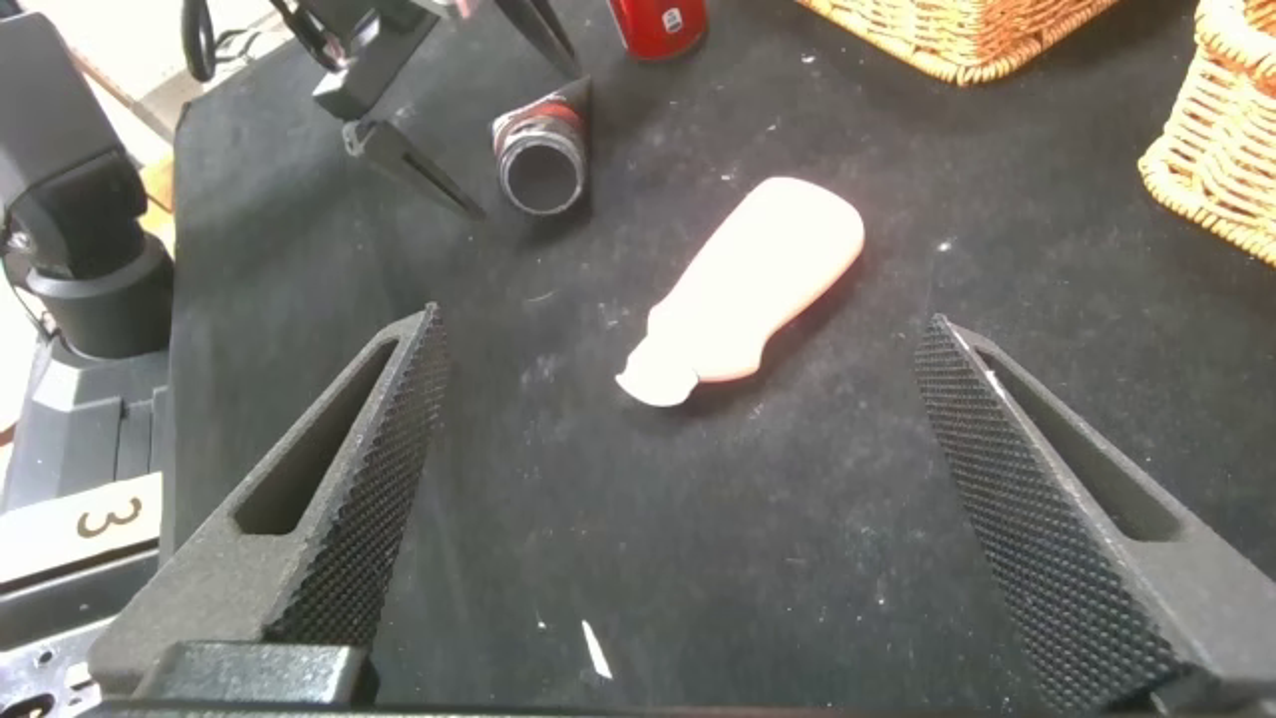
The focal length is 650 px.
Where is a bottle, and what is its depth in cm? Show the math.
Pixel: (786, 242)
Edges: (644, 402), (830, 194)
Span in pixels = √((830 − 644)² + (402 − 194)²) = 279 px
True span ≈ 11.8 cm
Depth = focal length × true span ÷ span in pixels = 650 × 11.8 ÷ 279 = 27.5 cm
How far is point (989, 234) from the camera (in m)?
0.27
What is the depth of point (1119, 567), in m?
0.07
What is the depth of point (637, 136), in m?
0.38
